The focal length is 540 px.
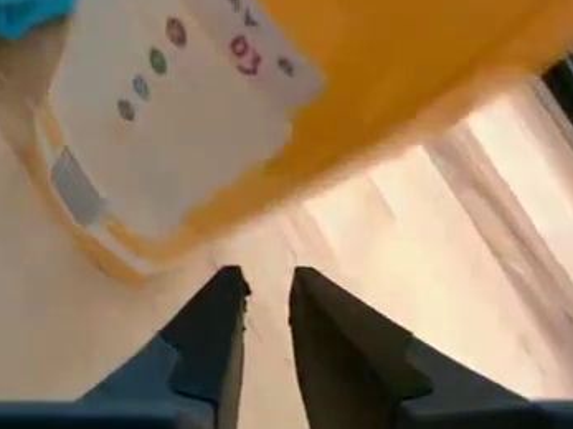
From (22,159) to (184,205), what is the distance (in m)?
0.088

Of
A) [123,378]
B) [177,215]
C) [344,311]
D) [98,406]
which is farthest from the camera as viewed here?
[177,215]

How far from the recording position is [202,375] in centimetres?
6.4

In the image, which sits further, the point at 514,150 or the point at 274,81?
the point at 514,150

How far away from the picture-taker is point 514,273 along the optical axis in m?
0.312

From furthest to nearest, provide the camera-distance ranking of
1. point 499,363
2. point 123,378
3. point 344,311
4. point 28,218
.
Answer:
point 499,363
point 28,218
point 344,311
point 123,378

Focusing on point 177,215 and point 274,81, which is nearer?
point 274,81

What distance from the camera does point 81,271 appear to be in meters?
0.180

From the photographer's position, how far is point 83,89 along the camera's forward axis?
122 millimetres

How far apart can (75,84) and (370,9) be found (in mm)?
81

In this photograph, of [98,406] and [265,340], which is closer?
[98,406]

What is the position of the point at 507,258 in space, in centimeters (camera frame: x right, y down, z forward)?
(12.1, 2.4, 31.2)

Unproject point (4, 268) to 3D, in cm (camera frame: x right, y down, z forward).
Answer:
(-9.1, 1.7, 16.6)

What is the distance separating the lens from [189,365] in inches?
2.61

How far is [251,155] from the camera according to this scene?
103mm

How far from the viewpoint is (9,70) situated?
186 millimetres

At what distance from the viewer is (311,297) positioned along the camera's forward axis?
0.091 metres

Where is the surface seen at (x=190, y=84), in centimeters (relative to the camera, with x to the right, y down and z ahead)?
(-1.8, -2.4, 9.8)

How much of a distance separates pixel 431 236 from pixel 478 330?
5.2 centimetres

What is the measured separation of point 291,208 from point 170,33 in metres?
0.150

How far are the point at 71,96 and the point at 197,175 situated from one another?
4.2 cm

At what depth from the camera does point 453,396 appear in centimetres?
6.2
